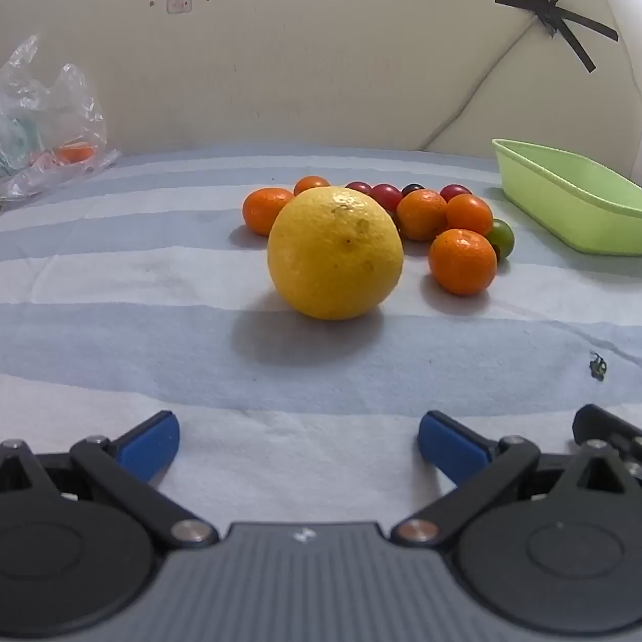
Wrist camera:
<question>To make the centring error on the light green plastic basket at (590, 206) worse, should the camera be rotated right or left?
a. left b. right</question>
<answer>a</answer>
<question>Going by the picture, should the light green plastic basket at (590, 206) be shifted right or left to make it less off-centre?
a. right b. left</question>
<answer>b</answer>
